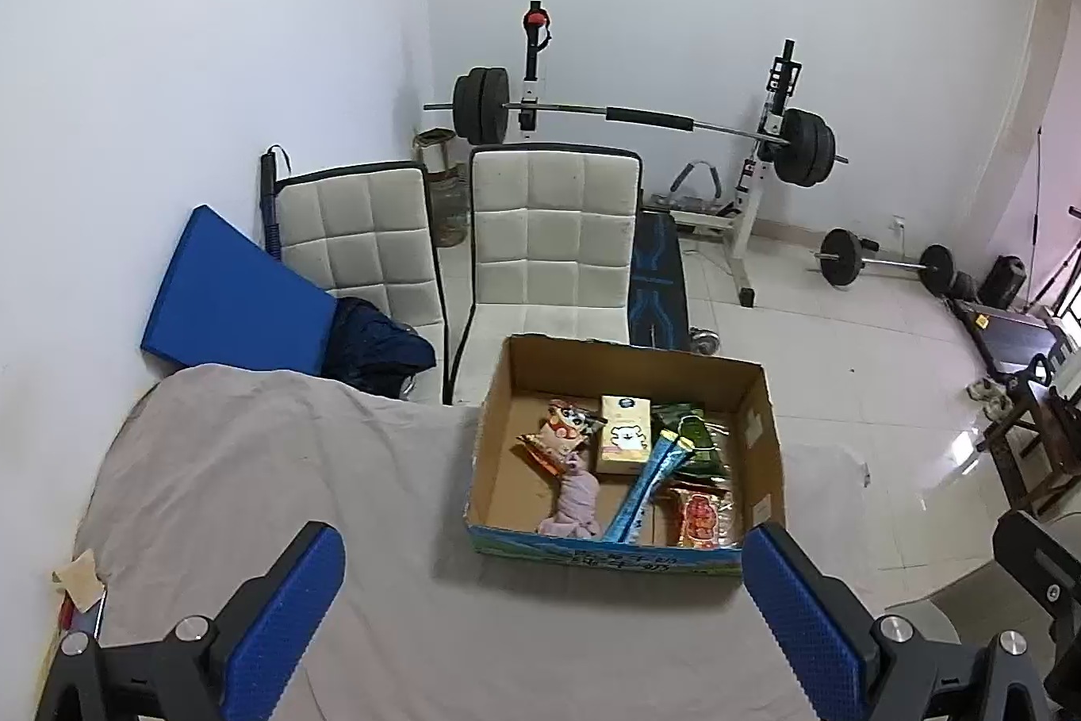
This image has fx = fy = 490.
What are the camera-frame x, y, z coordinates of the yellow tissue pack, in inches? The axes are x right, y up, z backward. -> 3.7, -3.2, -22.1
